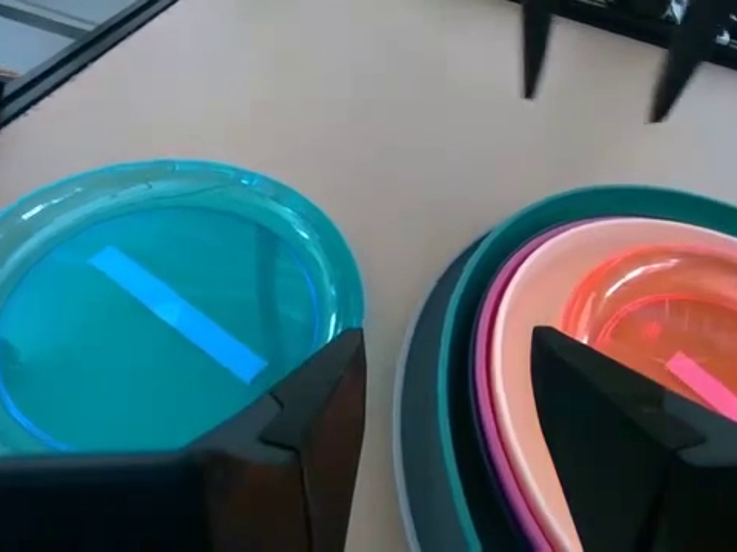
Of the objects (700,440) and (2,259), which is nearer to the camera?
(700,440)

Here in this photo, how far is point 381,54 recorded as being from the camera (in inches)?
14.37

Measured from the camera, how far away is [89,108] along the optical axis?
28.1 cm

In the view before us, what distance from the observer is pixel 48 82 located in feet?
0.946

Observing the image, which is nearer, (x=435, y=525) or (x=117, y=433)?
(x=435, y=525)

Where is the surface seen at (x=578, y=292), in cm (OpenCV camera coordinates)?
(8.1, 0.6, 18.6)

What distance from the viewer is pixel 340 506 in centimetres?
8.2

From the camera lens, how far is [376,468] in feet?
0.587

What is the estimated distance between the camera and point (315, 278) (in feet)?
0.738

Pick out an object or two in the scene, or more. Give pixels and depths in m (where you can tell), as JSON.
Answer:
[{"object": "narrow blue strip", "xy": [175, 315], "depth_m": 0.206}, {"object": "pale pink plate", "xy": [524, 330]}]

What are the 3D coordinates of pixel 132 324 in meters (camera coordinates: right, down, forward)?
(-0.092, 0.019, 0.201)

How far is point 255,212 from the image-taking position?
24.0cm

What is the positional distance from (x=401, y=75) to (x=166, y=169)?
0.612 feet

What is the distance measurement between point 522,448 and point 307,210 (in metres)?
0.147

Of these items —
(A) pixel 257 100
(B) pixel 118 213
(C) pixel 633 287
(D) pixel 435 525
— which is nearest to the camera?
(D) pixel 435 525

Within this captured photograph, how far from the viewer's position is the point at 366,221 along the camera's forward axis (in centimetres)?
25.6

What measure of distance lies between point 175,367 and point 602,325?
164mm

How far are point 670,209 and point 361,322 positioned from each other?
0.524 ft
